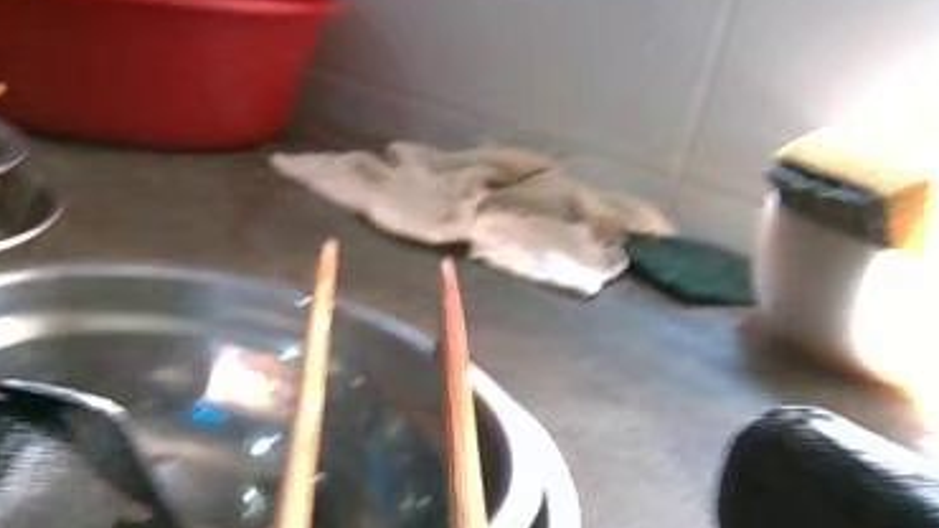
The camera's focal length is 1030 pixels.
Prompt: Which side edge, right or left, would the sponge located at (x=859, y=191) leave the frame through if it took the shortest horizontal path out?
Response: Right.

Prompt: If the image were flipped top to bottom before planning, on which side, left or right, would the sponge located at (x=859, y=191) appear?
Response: Right.

